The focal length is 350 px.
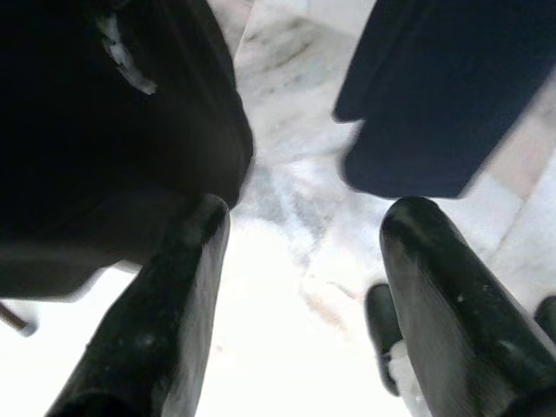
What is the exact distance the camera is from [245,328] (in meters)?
0.60

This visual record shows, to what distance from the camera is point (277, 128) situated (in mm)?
626

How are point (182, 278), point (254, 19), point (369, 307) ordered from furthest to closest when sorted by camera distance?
point (254, 19) → point (369, 307) → point (182, 278)

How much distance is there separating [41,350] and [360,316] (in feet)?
1.85

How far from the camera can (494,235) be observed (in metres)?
0.56

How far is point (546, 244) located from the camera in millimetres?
554

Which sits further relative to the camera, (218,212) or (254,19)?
(254,19)

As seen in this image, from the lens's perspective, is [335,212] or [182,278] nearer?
[182,278]

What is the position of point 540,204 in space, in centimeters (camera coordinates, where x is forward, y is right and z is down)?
(55.9, 42.8, -1.4)

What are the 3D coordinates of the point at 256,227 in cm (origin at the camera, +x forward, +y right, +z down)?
(61.4, -3.7, 2.6)

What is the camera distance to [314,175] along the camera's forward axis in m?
0.61

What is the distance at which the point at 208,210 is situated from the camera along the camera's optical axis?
8.9 cm

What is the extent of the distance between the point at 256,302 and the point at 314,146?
0.29 m

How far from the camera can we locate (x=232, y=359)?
59.6cm

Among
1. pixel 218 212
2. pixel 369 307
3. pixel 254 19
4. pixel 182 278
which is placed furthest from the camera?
pixel 254 19

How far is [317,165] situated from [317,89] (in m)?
0.14

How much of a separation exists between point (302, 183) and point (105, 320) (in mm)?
559

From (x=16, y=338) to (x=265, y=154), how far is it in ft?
1.82

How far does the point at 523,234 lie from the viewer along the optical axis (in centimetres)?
55.8

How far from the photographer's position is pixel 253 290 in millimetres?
604

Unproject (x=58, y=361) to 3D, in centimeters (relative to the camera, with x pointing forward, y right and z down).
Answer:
(60.7, -38.6, 26.2)

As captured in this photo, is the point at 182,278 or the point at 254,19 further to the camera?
the point at 254,19

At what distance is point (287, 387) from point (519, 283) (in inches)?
16.42
